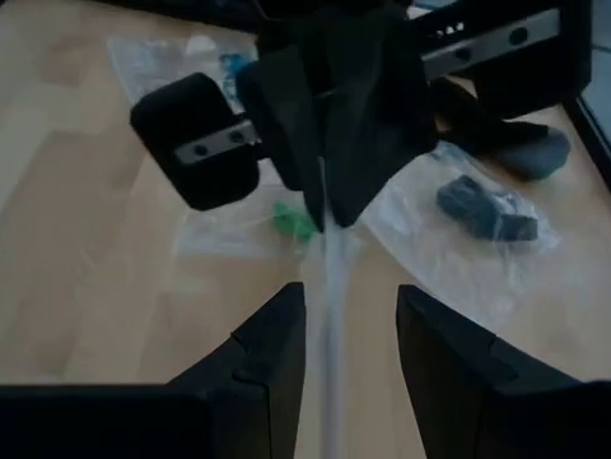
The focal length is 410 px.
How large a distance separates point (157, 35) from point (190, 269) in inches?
12.50

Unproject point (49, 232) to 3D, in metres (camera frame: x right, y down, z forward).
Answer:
(-0.191, 0.002, 0.307)

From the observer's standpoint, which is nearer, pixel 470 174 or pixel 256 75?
pixel 256 75

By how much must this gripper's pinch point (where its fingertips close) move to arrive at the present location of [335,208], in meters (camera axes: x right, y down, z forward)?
(-0.002, -0.025, 0.009)

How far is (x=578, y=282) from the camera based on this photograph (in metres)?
0.387

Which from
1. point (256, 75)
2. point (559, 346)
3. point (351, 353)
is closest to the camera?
point (256, 75)

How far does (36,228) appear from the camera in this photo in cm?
30.6

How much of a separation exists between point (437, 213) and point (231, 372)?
14.37 inches

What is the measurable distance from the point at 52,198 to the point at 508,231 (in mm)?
393

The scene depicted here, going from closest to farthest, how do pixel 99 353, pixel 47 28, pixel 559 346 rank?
pixel 99 353 → pixel 559 346 → pixel 47 28

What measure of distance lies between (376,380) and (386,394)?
1.1 centimetres

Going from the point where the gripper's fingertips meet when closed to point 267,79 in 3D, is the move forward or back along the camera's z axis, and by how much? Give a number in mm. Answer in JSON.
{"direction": "forward", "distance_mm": 50}

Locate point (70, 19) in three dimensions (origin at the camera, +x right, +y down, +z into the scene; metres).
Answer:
(-0.265, -0.236, 0.464)

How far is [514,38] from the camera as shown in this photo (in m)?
0.159

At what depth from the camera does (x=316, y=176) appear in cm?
12.7

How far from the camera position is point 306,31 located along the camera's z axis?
0.169m

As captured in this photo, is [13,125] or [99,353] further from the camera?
[13,125]

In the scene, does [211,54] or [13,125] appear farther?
[211,54]

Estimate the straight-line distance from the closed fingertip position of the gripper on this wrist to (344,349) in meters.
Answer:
0.204

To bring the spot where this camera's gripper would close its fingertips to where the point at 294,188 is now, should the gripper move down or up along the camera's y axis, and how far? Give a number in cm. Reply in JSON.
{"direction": "up", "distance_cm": 3.7}

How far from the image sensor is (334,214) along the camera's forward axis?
12.0 cm

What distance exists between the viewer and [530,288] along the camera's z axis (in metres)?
0.370

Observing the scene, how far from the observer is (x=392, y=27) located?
0.146 metres

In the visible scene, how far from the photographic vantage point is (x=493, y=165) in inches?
18.14

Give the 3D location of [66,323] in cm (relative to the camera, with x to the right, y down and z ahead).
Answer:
(-15.7, 6.2, 27.1)

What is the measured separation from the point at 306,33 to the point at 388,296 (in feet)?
0.731

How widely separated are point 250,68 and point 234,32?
0.401 metres
